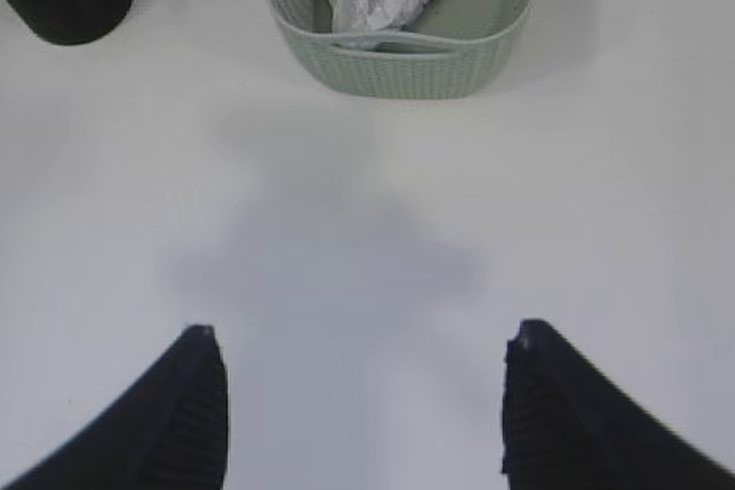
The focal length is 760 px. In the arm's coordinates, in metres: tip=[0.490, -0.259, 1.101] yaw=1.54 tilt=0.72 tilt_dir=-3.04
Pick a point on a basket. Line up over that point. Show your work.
Basket: at (403, 44)
Spot straight below the gripper: (412, 388)
Error right in the picture ≈ 0.001 m
Error up in the picture ≈ 0.191 m
Picture right, in the arm's axes = (cos(yaw), sin(yaw)) = (cos(1.54), sin(1.54)) = (0.031, 1.000)
Picture up, in the arm's axes = (-sin(yaw), cos(yaw)) = (-1.000, 0.031)
Move = error right × picture right + error up × picture up = 0.001 × (0.031, 1.000) + 0.191 × (-1.000, 0.031) = (-0.191, 0.007) m
New position = tip + move = (0.490, -0.259) + (-0.191, 0.007) = (0.299, -0.252) m
Length of the move = √((-0.191)² + 0.007²) = 0.191 m
Lined up already (within 0.02 m)? 0.191 ≥ 0.02, so no
